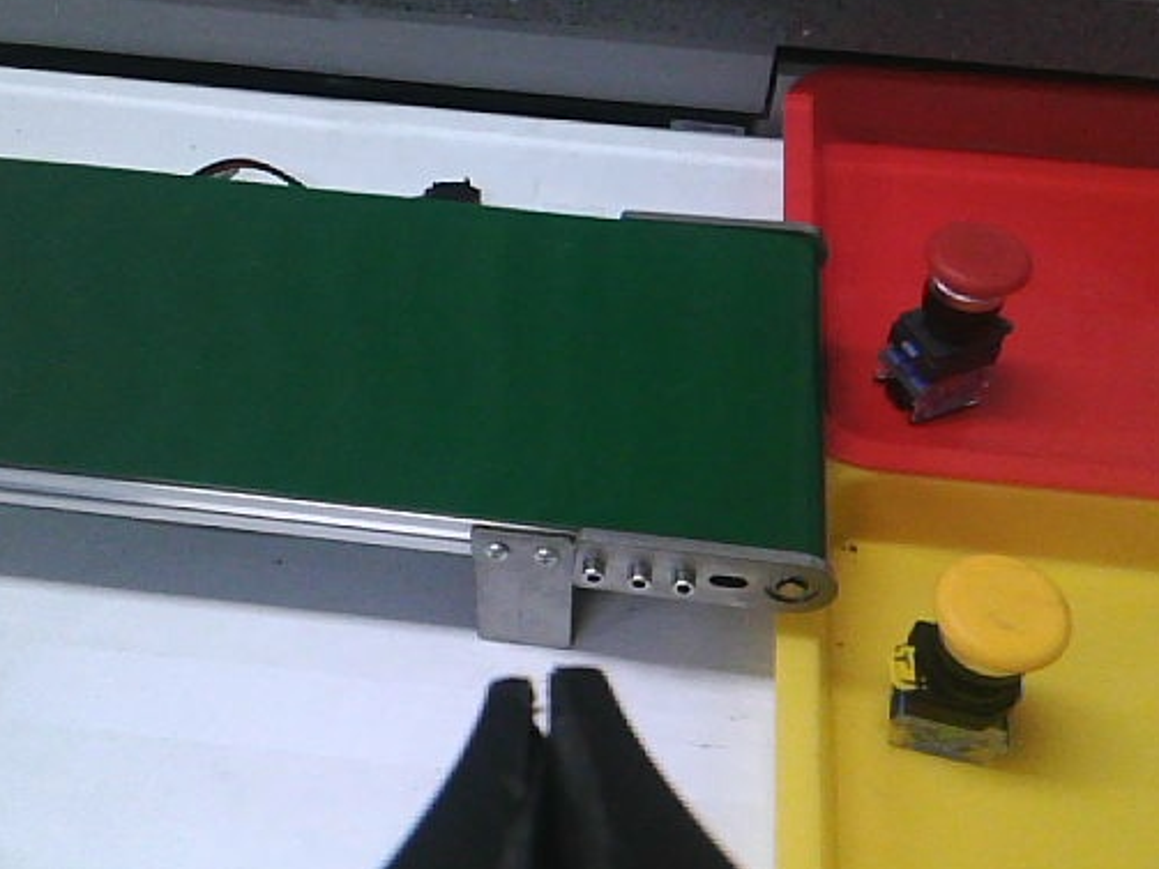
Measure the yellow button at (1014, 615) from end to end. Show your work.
Real size: about 3.6 cm
Edge pixels: (936, 615), (1067, 615)
Size in the image = 1067 - 936 = 131 px
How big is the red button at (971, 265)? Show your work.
Real size: about 3.5 cm
Edge pixels: (941, 285), (1017, 237)
Size in the image = sqrt((1017 - 941)^2 + (285 - 237)^2) = 90 px
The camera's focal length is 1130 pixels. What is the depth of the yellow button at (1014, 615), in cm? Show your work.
Distance = focal length * real size / size in the image = 1130 * 3.6 / 131 = 31.1 cm
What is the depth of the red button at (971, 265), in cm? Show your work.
Distance = focal length * real size / size in the image = 1130 * 3.5 / 90 = 43.9 cm
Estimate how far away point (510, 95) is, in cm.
59.5
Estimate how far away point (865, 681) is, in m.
0.394
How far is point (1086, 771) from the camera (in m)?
0.374
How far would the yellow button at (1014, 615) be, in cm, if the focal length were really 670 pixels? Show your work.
Distance = focal length * real size / size in the image = 670 * 3.6 / 131 = 18.4 cm
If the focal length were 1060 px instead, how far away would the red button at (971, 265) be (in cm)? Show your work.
Distance = focal length * real size / size in the image = 1060 * 3.5 / 90 = 41.2 cm
